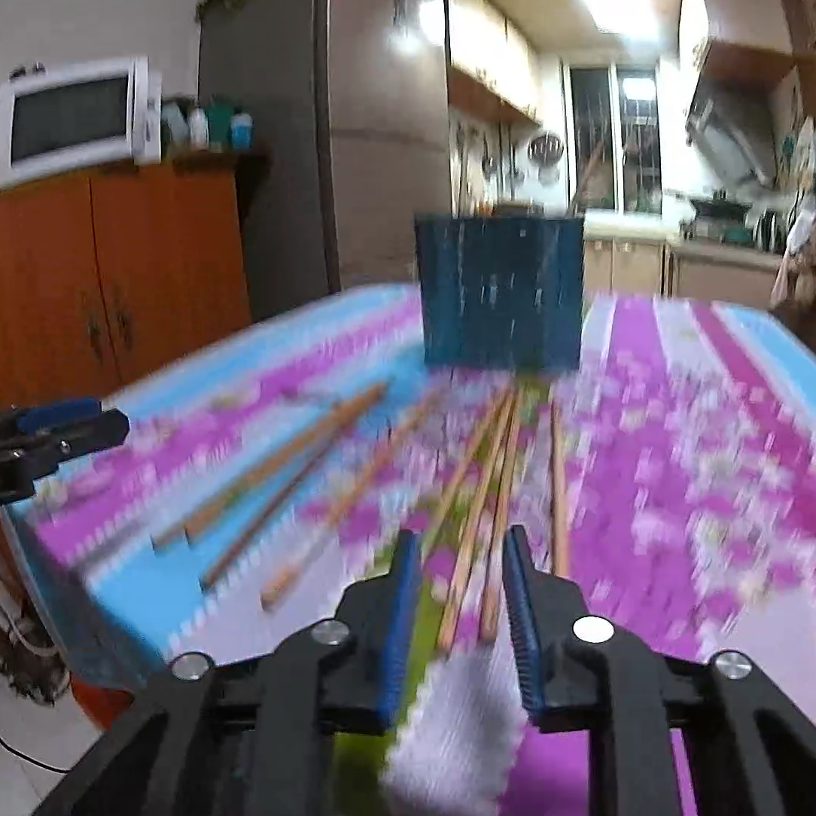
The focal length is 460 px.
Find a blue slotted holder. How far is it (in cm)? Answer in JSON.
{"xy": [499, 281], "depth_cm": 36.1}
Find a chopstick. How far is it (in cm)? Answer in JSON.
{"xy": [345, 413], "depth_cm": 33.9}
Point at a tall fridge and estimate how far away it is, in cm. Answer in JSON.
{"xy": [353, 77], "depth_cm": 86.3}
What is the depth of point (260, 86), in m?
0.892
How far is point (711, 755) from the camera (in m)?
0.053
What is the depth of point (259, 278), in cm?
114.8
